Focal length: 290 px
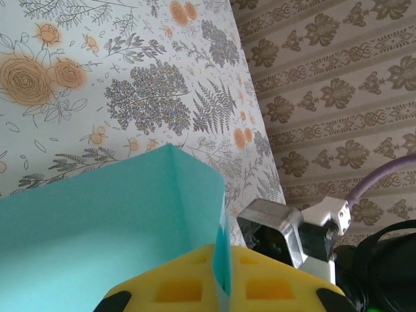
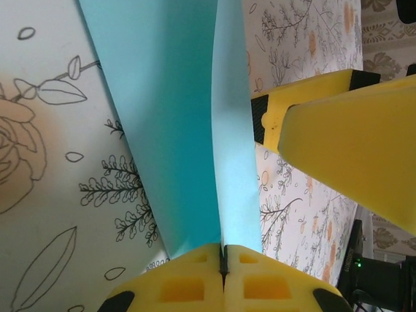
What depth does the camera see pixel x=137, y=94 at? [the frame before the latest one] 35.0 centimeters
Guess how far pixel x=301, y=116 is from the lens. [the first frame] 66.7 centimeters
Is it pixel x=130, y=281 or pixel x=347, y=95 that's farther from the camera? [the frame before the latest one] pixel x=347, y=95
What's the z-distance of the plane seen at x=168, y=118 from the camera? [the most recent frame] 9.2 centimeters
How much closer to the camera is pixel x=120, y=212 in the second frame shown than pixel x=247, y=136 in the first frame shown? 48.3 centimeters
